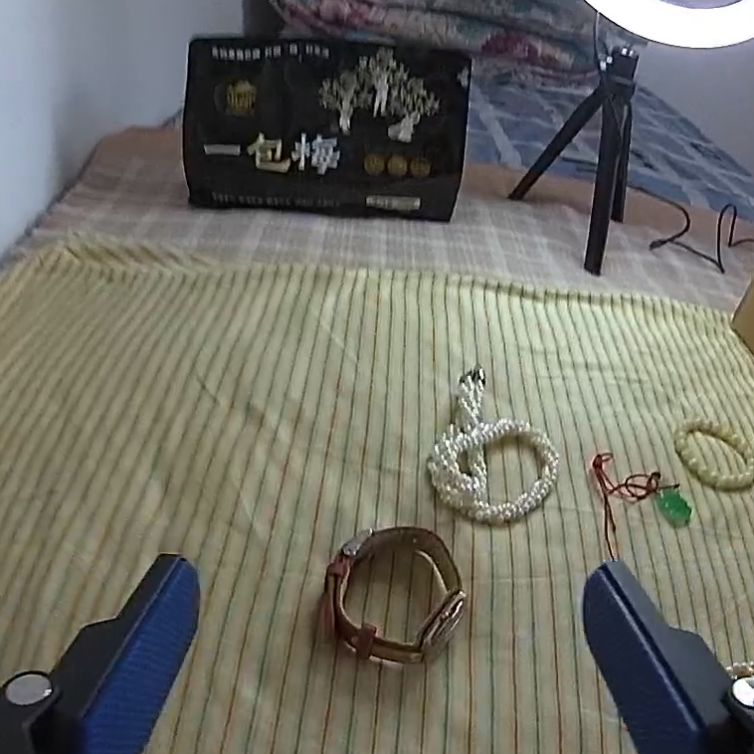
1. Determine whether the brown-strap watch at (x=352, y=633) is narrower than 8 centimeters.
Yes
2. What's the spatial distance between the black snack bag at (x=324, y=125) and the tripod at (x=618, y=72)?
Roughly 26.1 centimeters
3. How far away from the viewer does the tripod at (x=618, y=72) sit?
Roughly 45.1 centimeters
